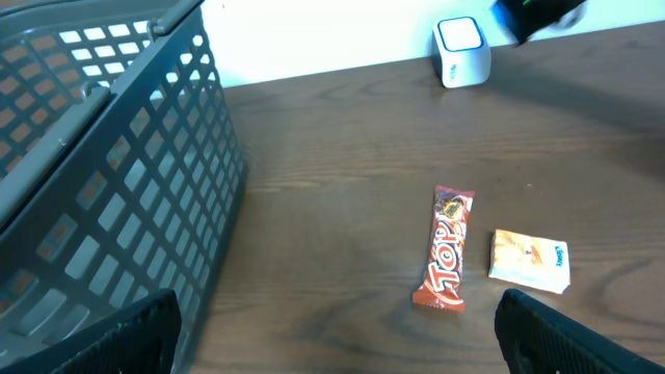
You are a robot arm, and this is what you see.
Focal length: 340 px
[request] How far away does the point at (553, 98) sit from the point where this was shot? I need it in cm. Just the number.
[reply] 57.9
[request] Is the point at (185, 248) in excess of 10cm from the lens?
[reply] yep
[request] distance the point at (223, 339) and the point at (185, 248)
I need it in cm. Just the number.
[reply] 12.4
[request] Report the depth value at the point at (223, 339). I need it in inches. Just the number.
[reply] 15.1
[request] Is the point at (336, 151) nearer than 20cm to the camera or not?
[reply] nope
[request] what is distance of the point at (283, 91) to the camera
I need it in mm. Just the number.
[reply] 727
